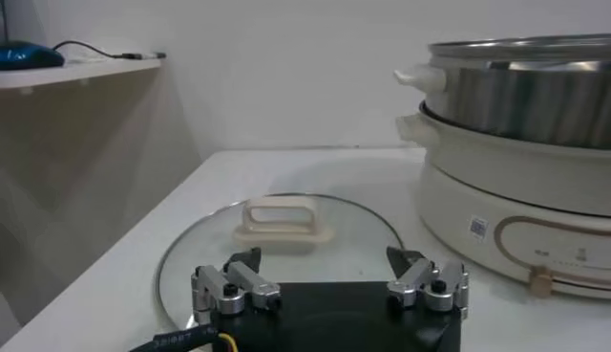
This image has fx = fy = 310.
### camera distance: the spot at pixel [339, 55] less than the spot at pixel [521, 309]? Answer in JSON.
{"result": false}

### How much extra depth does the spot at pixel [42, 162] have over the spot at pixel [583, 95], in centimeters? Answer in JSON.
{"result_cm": 58.6}

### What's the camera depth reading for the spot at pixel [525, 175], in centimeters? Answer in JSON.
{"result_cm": 26.6}

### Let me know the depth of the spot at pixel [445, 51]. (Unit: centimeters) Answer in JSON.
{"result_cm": 30.1}

